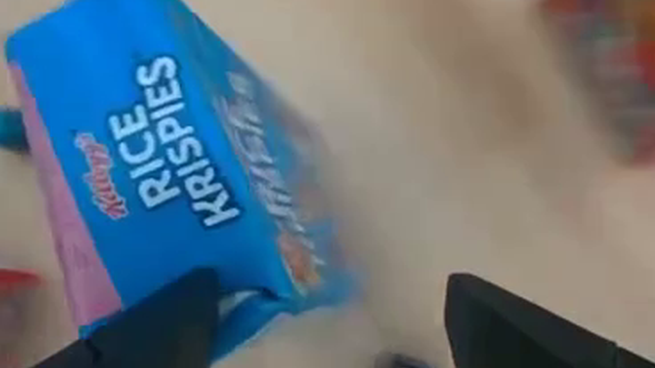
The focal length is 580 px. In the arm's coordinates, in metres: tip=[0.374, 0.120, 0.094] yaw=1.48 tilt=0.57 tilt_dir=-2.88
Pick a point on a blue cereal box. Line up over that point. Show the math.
Blue cereal box: at (171, 146)
Where the gripper would land: (379, 292)
Error right in the image ≈ -0.030 m
Error up in the image ≈ 0.026 m
Image right, in the arm's axes = (cos(yaw), sin(yaw)) = (cos(1.48), sin(1.48)) = (0.091, 0.996)
Image up, in the arm's axes = (-sin(yaw), cos(yaw)) = (-0.996, 0.091)
Move = error right × image right + error up × image up = -0.030 × (0.091, 0.996) + 0.026 × (-0.996, 0.091) = (-0.029, -0.028) m
Target = tip + move = (0.374, 0.120) + (-0.029, -0.028) = (0.345, 0.092) m
Distance to move = √((-0.029)² + (-0.028)²) = 0.040 m
Already lined up (within 0.02 m)? 0.040 ≥ 0.02, so no
